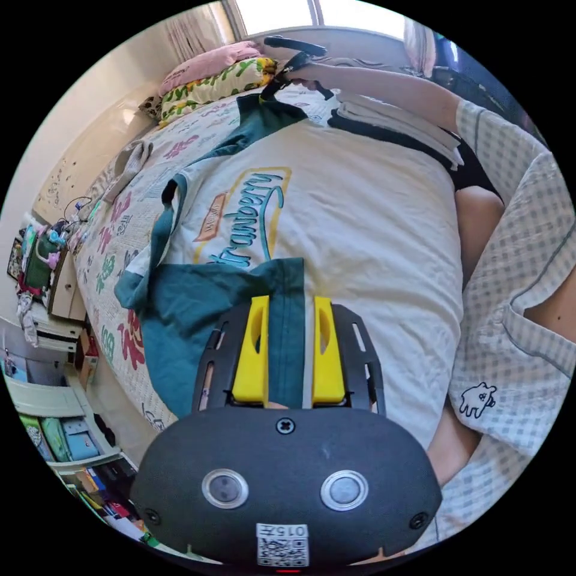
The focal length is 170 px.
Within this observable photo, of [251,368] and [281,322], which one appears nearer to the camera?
[251,368]

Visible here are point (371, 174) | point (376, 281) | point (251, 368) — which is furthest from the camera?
point (371, 174)

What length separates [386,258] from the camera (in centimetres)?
15.8

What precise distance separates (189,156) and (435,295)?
560 mm

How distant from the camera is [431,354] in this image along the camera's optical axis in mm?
123

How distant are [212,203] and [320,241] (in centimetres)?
18.0

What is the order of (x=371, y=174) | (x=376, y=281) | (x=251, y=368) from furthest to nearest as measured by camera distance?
(x=371, y=174)
(x=376, y=281)
(x=251, y=368)

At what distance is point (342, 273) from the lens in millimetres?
162

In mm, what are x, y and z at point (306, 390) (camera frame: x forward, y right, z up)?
(139, 15, -90)

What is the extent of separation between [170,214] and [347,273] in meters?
0.25

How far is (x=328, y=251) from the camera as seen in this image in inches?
6.75

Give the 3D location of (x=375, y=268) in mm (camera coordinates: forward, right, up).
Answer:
(158, 86, 25)

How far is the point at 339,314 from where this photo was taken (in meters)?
0.10

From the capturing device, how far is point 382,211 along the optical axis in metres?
0.18

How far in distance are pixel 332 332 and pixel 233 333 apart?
5.4cm

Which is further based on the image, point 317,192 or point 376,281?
point 317,192

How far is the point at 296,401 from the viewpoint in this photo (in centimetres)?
13.7

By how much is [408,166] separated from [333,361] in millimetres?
332

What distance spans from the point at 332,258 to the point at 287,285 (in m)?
0.05

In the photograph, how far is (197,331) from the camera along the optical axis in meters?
0.17

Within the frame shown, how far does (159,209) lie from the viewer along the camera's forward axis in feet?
0.80

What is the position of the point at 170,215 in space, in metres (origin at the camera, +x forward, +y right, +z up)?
(0.190, -0.174, 0.112)
